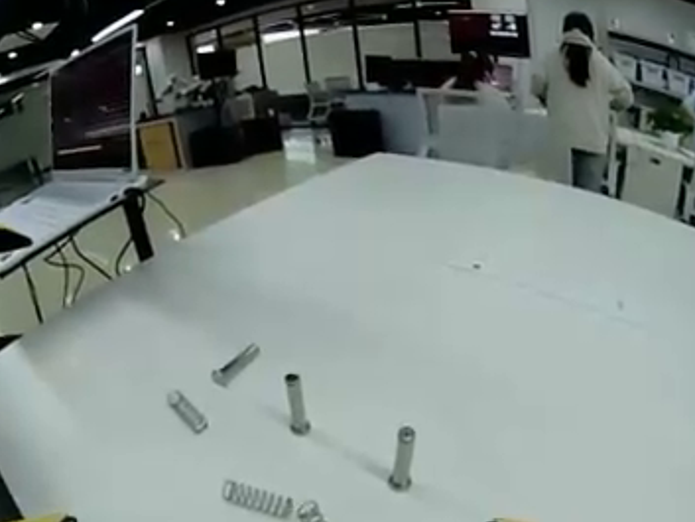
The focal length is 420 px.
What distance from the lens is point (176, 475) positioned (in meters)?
0.276

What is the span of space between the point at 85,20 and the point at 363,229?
5.856 m

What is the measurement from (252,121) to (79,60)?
15.610 ft

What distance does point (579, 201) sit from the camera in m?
0.878

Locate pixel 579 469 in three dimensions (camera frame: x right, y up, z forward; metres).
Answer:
(0.197, -0.152, 0.270)

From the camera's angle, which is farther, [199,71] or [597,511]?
[199,71]

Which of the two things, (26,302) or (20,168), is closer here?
(26,302)

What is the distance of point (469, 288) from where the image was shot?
52.3 centimetres

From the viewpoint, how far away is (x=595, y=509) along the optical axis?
0.235 metres

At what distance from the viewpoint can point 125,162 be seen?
54.5 cm

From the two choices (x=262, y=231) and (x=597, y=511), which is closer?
(x=597, y=511)

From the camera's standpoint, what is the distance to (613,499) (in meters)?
0.239

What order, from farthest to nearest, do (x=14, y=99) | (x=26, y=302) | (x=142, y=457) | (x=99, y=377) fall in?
(x=14, y=99)
(x=26, y=302)
(x=99, y=377)
(x=142, y=457)

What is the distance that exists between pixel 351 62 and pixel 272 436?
5.836 m

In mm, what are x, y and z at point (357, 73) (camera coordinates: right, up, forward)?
(228, 2610, 5410)

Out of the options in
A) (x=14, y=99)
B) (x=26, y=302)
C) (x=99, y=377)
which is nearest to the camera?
(x=99, y=377)

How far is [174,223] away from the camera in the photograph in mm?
3103

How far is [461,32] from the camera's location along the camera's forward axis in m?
2.987

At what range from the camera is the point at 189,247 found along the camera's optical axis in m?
0.695

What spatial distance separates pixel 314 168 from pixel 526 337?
401.3cm

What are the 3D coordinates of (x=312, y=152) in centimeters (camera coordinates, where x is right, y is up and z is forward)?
(-39.5, 134.4, 503.1)

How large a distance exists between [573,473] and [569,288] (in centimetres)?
30.9

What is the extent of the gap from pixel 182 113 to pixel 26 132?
2.364 meters
